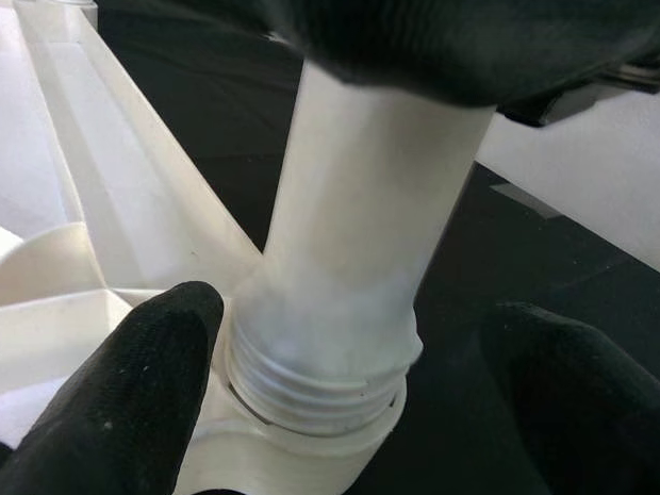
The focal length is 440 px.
Give an estimate of the distance between the point at x=634, y=177 and the corner socket near x=294, y=466.
A: 0.419 metres
B: 0.684 metres
A
Checking: how far is the corner socket near x=294, y=466 from my camera right now?
A: 0.060 metres
B: 0.119 metres
B
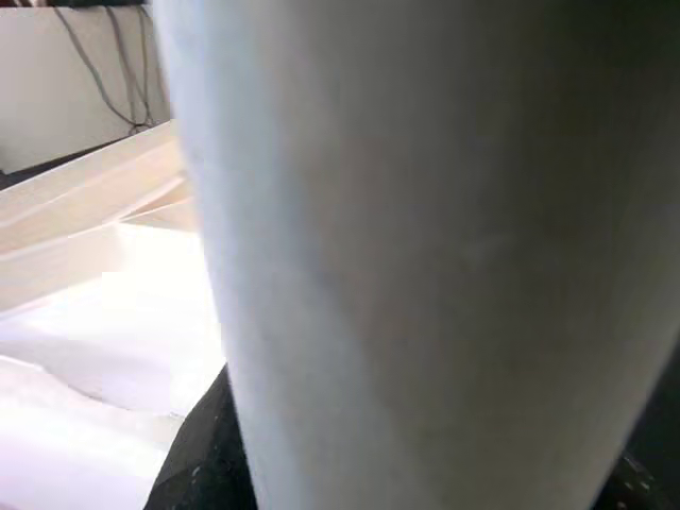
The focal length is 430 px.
Give an estimate of the distance between the point at x=623, y=353 and the leg near x=425, y=255.
A: 0.038 metres
B: 0.378 metres
C: 0.082 metres
D: 0.176 metres
A
Checking: how far is the leg near x=425, y=255 from my camera right now?
A: 0.045 metres
B: 0.030 metres
A
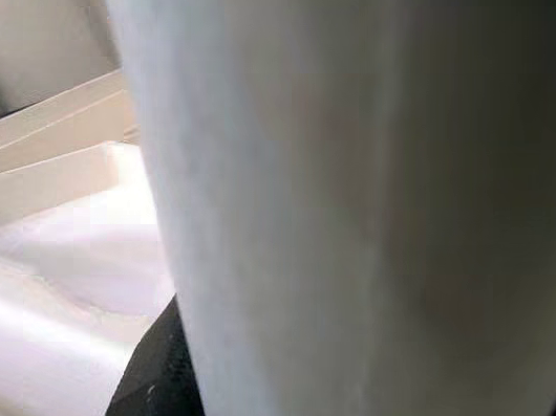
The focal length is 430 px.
Give an estimate of the distance between the leg near x=376, y=190 and the point at x=435, y=216.
0.007 metres
Checking: how far is the leg near x=376, y=190 from my camera right now?
A: 0.032 metres
B: 0.067 metres
C: 0.046 metres
C
